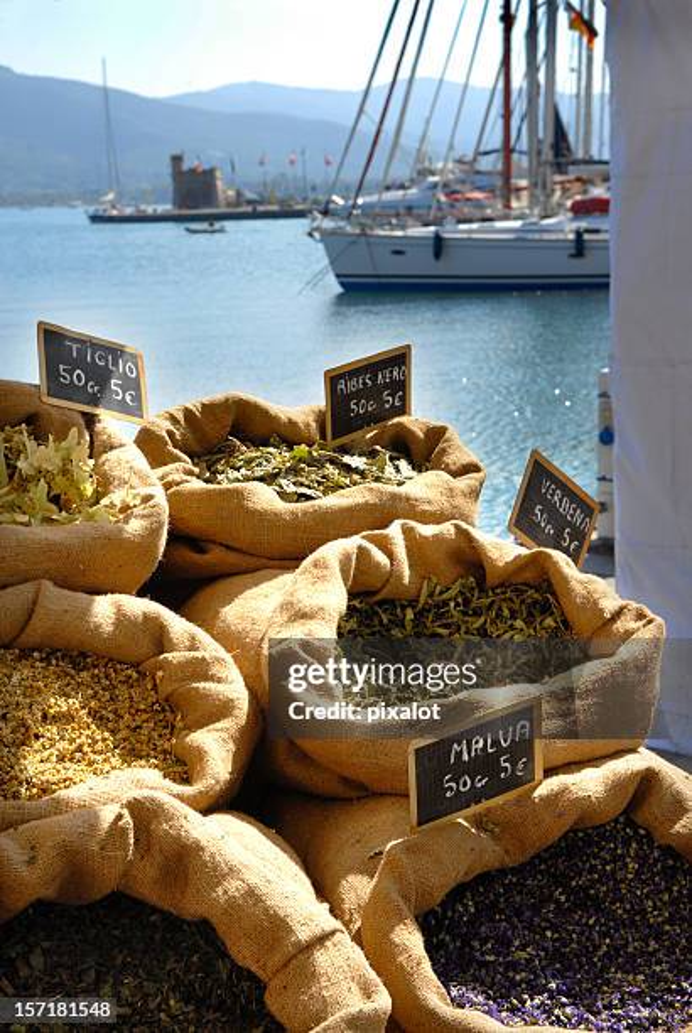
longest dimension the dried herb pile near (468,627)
0.26 meters

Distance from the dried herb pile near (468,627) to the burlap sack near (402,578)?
0.09 meters

